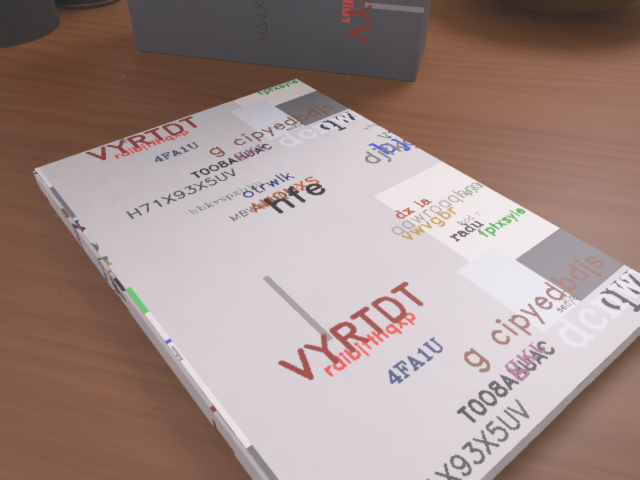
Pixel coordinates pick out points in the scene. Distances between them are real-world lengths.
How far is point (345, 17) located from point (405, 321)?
0.201m

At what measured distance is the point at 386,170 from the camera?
0.768 feet

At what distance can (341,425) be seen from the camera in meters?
0.145

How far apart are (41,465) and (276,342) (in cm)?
7.0

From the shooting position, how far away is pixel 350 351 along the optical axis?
6.42 inches

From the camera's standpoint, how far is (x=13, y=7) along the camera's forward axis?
1.141 ft

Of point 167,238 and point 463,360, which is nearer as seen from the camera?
point 463,360

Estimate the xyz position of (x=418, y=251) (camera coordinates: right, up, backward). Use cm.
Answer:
(3.5, -0.4, -19.6)

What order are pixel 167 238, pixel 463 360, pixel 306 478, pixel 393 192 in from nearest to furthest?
pixel 306 478
pixel 463 360
pixel 167 238
pixel 393 192

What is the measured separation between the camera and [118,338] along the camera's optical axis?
180 millimetres

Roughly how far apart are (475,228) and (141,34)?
0.822 ft

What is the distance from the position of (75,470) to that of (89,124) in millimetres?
189

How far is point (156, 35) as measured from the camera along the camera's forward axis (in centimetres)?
34.3

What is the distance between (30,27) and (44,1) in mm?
21

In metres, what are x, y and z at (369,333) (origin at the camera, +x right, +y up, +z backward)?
(0.015, -0.028, -0.168)

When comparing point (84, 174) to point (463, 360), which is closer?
point (463, 360)

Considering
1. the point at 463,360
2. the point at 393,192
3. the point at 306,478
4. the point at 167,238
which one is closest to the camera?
the point at 306,478

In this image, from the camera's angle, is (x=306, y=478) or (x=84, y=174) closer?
(x=306, y=478)

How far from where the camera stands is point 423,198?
0.219 m

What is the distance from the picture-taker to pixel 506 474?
146mm

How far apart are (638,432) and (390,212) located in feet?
0.348

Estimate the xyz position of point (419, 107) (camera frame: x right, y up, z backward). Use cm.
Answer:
(5.3, 7.1, -29.9)

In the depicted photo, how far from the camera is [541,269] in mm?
189
